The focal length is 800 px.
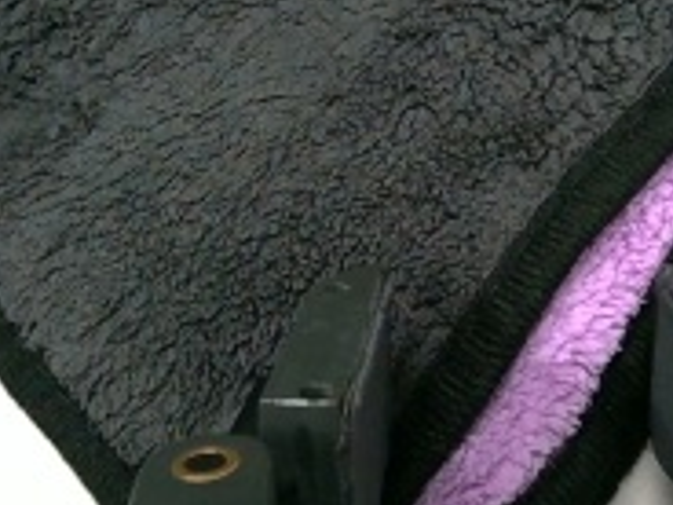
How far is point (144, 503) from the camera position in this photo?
0.210 feet

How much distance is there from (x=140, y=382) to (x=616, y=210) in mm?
74

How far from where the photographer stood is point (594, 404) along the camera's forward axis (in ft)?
0.29

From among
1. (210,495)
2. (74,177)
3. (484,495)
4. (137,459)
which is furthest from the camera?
(74,177)

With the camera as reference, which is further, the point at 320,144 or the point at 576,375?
the point at 320,144

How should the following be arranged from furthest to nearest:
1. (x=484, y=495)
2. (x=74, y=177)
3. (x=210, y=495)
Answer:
(x=74, y=177)
(x=484, y=495)
(x=210, y=495)

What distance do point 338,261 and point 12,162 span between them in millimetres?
83

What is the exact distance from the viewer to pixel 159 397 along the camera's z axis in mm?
120

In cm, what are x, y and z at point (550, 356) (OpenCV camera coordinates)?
(2.6, 1.3, 9.4)

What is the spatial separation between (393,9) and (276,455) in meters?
0.10

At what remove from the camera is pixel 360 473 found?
7.5cm

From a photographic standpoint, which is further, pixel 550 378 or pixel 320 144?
pixel 320 144

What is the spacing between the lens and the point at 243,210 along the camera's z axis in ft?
0.43

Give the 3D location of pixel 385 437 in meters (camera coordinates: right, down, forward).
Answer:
(0.006, 0.021, 0.089)

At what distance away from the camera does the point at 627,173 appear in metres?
0.10

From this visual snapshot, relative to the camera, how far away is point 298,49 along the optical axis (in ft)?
0.49

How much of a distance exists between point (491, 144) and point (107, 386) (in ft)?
0.22

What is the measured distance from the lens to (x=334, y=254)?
11.8 centimetres

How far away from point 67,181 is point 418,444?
9.3 centimetres

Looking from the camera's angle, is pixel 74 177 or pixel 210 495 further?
pixel 74 177

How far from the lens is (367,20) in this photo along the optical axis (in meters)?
0.15

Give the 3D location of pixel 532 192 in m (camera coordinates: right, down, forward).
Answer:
(0.026, -0.008, 0.104)
